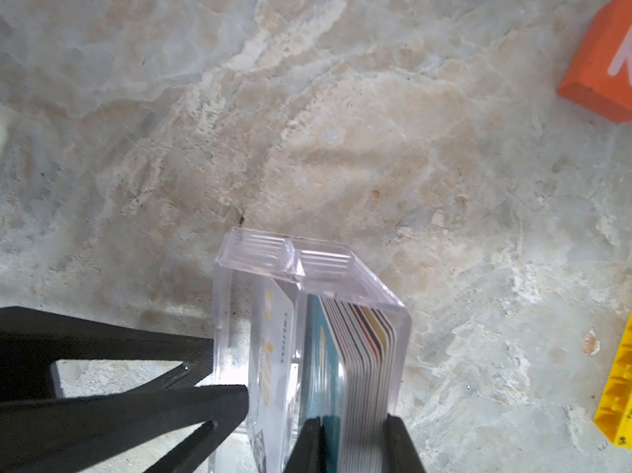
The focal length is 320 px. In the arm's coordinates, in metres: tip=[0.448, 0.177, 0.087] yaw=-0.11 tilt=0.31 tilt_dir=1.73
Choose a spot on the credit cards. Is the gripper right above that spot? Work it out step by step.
Credit cards: pixel (363, 382)
Going straight down, the gripper lands at: (350, 437)
Offset right in the picture: about 0.005 m
Offset up in the picture: about 0.022 m
Picture right, in the arm's axes = (cos(yaw), sin(yaw)) = (cos(-0.11), sin(-0.11)) = (0.994, -0.110)
Picture up, in the arm's axes = (-sin(yaw), cos(yaw)) = (0.110, 0.994)
Move = offset right * picture right + offset up * picture up = 0.005 * (0.994, -0.110) + 0.022 * (0.110, 0.994) = (0.007, 0.021) m
Target = tip + move = (0.448, 0.177) + (0.007, 0.021) = (0.455, 0.198) m
Distance to move = sqrt(0.007^2 + 0.021^2) = 0.022 m
Lined up (within 0.02 m)? 0.022 >= 0.02, so no
